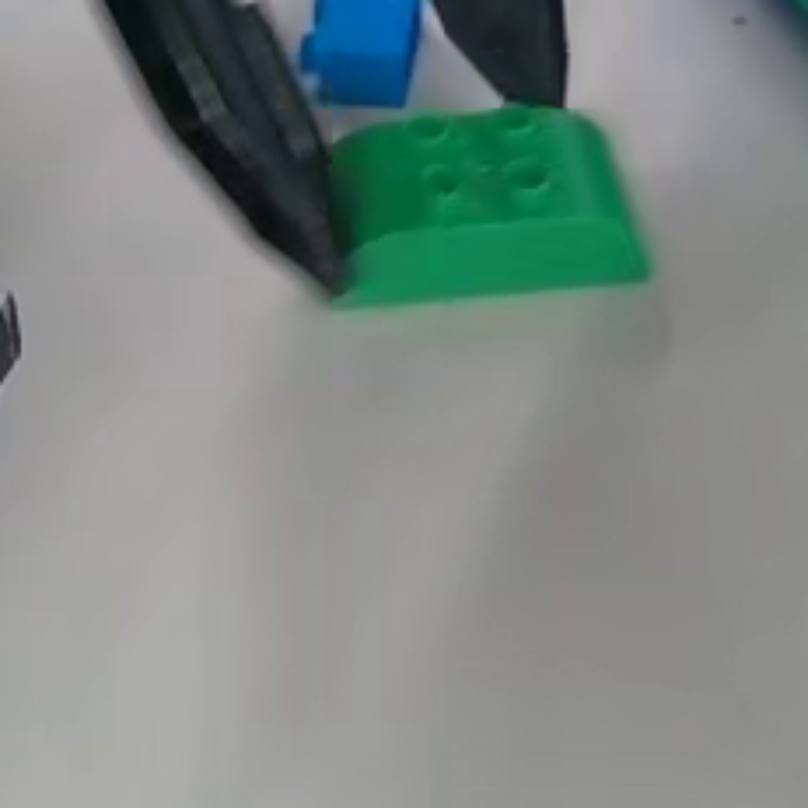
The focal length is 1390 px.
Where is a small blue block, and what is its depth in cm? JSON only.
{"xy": [365, 26], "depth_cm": 28.6}
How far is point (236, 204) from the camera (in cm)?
23.3
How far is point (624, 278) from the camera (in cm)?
25.3
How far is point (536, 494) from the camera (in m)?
0.224
